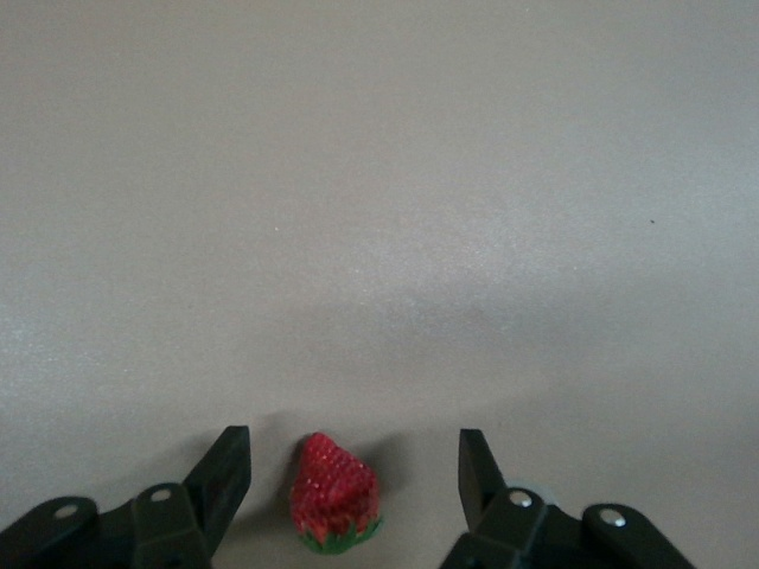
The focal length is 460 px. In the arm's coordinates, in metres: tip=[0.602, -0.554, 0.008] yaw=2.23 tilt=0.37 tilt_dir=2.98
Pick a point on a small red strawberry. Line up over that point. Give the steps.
Small red strawberry: at (335, 496)
Where the gripper would land: (354, 463)
Offset right in the image ≈ -0.010 m
Offset up in the image ≈ -0.006 m
Image right, in the arm's axes = (cos(yaw), sin(yaw)) = (cos(2.23), sin(2.23)) = (-0.612, 0.790)
Image up, in the arm's axes = (-sin(yaw), cos(yaw)) = (-0.790, -0.612)
Move = offset right × image right + offset up × image up = -0.010 × (-0.612, 0.790) + (-0.006) × (-0.790, -0.612) = (0.011, -0.004) m
New position = tip + move = (0.602, -0.554) + (0.011, -0.004) = (0.613, -0.558) m
Length of the move = √(0.011² + (-0.004)²) = 0.012 m
Lined up already (within 0.02 m)? 0.012 < 0.02, so yes
